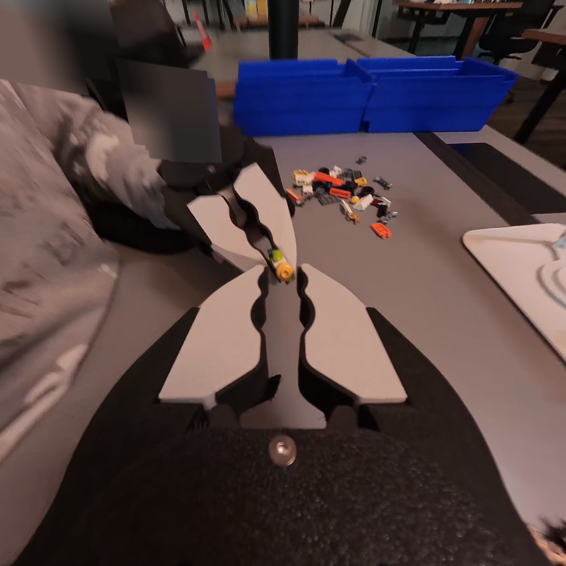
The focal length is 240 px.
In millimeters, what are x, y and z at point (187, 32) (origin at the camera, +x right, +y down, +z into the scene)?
(-1792, -4699, 4461)

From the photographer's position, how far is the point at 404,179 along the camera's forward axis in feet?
1.382

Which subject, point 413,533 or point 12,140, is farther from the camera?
point 12,140

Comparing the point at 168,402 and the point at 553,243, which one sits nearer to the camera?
the point at 168,402

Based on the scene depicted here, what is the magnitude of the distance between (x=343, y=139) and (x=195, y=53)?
857 mm

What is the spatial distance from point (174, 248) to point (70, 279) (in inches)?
4.34

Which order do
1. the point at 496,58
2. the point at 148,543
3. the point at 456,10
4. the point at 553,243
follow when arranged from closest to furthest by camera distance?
the point at 148,543, the point at 553,243, the point at 456,10, the point at 496,58

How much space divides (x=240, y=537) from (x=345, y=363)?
46 millimetres

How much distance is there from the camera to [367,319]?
8.9 centimetres

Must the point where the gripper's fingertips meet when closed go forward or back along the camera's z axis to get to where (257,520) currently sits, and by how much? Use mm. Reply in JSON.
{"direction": "back", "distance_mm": 104}

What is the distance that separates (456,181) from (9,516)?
0.637 meters

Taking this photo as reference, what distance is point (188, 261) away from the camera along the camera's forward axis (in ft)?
0.974

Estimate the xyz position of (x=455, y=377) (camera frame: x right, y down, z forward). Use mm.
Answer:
(151, 82, 208)

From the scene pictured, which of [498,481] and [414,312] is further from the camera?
[414,312]

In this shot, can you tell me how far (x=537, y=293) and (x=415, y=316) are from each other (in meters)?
0.143

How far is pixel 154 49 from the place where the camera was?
0.429 feet

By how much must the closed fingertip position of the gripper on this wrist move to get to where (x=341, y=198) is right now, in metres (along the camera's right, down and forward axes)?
(0.095, -0.129, 0.240)

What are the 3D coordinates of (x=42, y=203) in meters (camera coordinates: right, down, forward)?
(-0.199, -0.066, 0.197)

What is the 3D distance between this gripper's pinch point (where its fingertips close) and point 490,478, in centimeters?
11.5

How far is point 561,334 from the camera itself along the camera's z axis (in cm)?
22.8

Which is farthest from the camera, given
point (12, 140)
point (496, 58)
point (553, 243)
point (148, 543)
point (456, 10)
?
point (496, 58)

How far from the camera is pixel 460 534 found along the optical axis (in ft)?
0.129

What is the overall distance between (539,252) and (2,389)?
1.801 ft

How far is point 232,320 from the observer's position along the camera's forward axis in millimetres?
88

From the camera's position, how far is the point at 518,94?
10.222ft

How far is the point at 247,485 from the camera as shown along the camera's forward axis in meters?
0.045

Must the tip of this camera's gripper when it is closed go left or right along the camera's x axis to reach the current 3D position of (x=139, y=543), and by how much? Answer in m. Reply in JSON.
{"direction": "left", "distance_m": 0.023}
